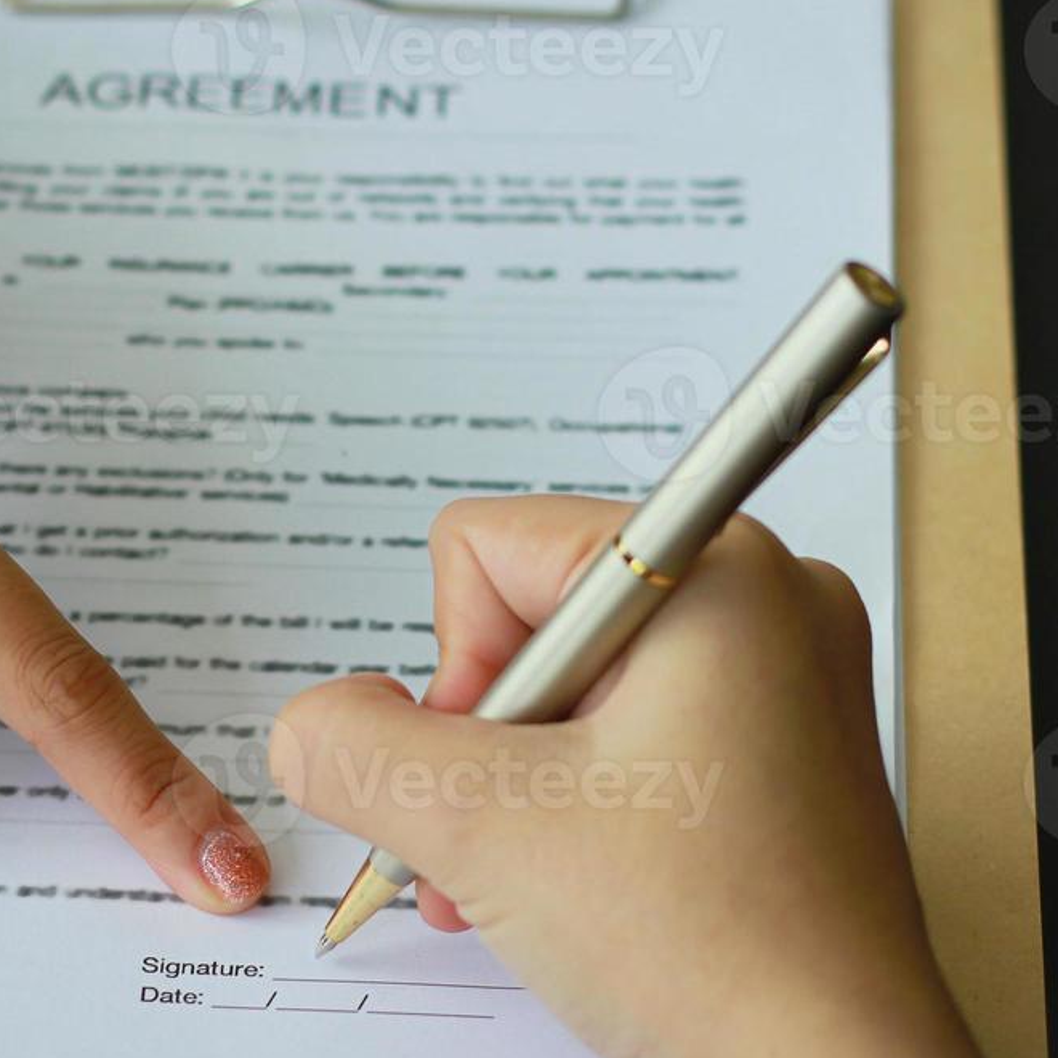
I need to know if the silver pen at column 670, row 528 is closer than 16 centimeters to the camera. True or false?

false

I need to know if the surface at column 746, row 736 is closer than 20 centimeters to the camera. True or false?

false

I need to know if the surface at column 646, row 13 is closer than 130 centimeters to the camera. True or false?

true

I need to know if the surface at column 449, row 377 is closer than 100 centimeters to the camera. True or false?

true

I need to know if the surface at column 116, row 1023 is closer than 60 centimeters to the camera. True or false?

true

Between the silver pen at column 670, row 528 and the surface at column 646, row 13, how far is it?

197 millimeters

